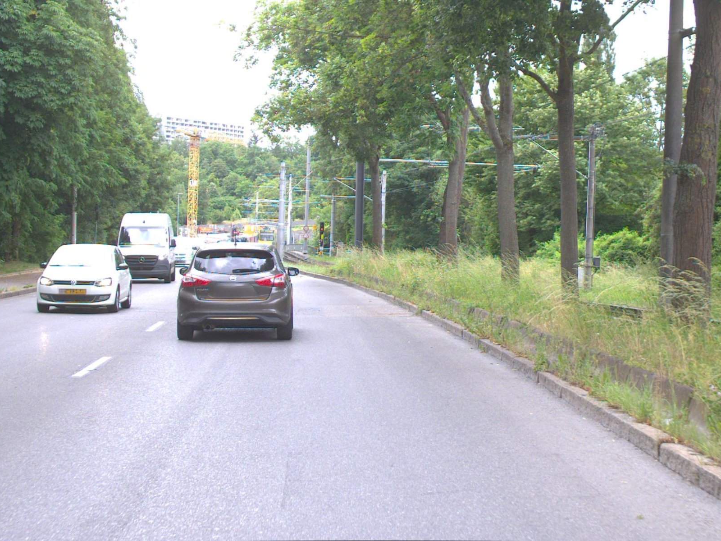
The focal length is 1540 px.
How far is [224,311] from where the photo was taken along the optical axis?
893 inches

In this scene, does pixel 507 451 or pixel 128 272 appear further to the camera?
pixel 128 272

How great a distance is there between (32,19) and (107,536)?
43.8 meters

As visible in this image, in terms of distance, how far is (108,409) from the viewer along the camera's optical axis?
1386 centimetres

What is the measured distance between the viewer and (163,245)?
5623 centimetres

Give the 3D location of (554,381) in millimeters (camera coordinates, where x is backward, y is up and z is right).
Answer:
(-16200, -1158, 2035)

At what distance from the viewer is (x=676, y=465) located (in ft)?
34.4

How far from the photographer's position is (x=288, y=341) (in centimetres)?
2320

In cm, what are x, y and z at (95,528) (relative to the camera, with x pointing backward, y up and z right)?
(-823, -136, -141)

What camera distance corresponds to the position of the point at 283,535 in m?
8.01

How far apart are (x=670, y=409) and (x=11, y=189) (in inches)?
1639

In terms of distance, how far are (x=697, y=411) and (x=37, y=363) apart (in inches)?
370

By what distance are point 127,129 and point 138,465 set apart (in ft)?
207

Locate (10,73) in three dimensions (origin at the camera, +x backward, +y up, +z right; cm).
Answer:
(-4961, 629, -1124)

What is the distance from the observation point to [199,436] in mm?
12017

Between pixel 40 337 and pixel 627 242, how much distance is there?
55.1 metres

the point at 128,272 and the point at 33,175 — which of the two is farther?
the point at 33,175

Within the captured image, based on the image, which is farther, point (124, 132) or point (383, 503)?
point (124, 132)

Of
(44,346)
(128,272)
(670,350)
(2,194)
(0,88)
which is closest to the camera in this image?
(670,350)

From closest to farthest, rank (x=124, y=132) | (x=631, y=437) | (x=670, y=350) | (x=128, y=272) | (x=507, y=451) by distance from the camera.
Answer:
(x=507, y=451) < (x=631, y=437) < (x=670, y=350) < (x=128, y=272) < (x=124, y=132)

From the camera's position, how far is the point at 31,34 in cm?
4997

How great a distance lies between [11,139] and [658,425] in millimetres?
41295

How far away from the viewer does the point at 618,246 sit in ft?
253
